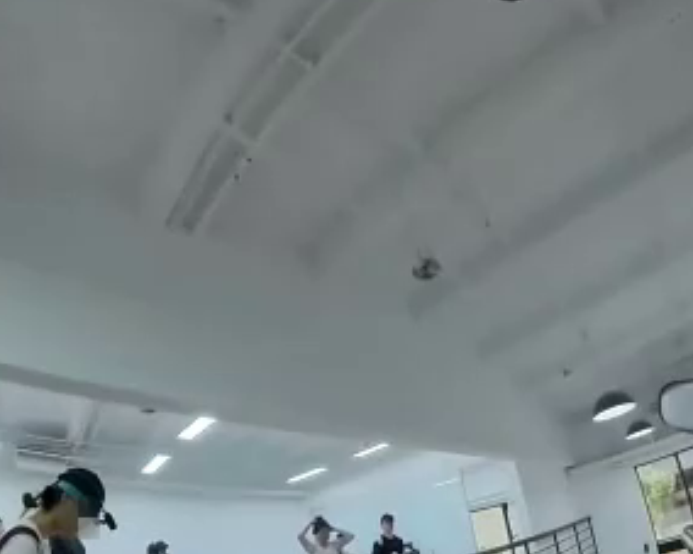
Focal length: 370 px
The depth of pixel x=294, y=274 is 331 cm.
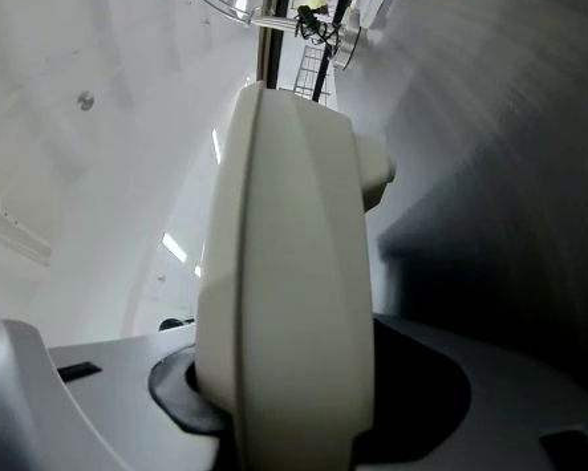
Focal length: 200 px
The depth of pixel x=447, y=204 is 10 cm.
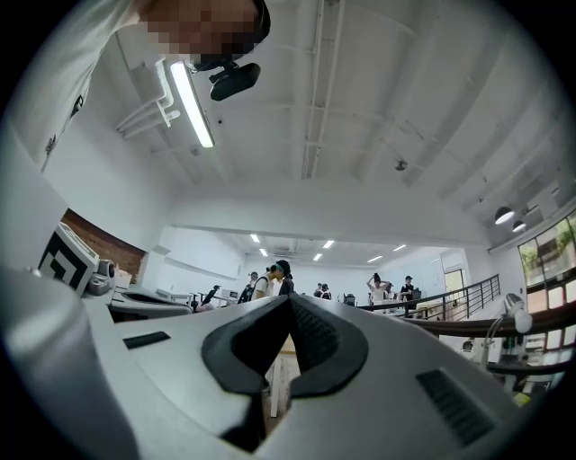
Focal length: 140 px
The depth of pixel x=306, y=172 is 265 cm.
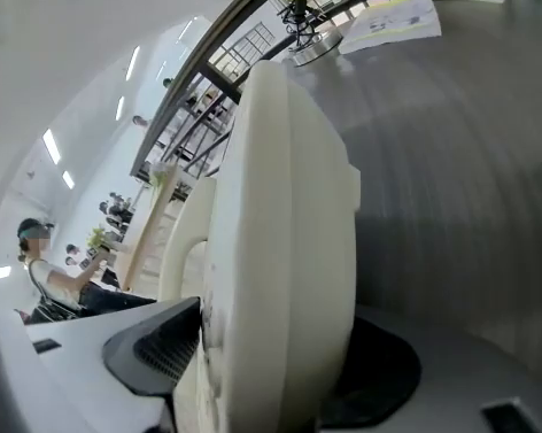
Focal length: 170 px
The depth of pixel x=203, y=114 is 88 cm.
